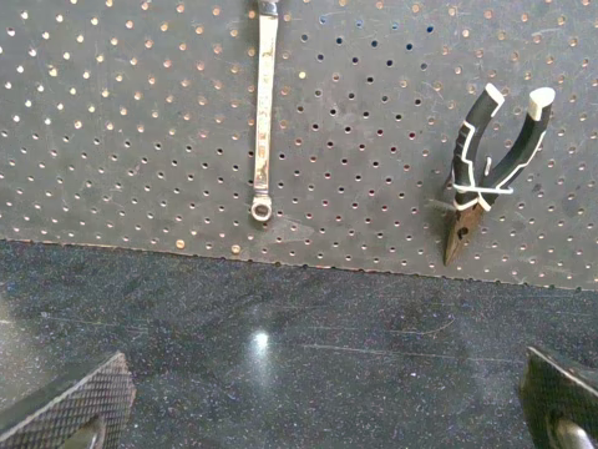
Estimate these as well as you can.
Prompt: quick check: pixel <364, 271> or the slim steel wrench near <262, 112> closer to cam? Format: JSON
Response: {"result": "slim steel wrench near <262, 112>"}

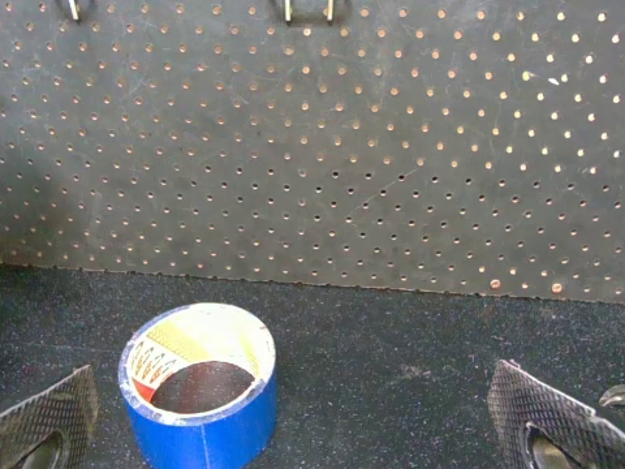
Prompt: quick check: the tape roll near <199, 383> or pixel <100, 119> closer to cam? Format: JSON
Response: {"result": "tape roll near <199, 383>"}

